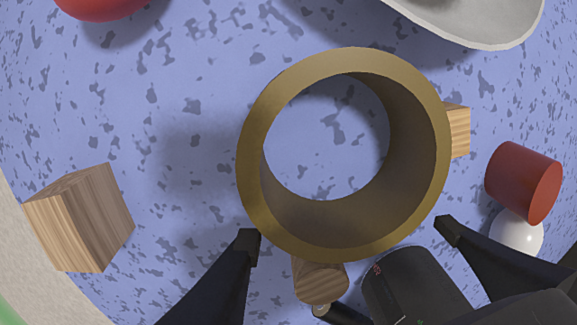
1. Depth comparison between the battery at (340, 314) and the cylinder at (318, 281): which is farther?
the battery
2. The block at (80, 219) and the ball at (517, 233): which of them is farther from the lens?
the ball
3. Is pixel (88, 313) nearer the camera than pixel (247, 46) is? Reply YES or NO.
NO
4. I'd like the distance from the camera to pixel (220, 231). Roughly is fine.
155 millimeters
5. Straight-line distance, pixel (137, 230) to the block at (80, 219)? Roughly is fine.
57 millimeters
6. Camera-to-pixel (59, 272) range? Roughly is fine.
1208 millimeters
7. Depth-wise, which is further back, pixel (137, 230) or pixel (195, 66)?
pixel (137, 230)
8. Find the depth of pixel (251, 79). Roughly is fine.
126 millimeters
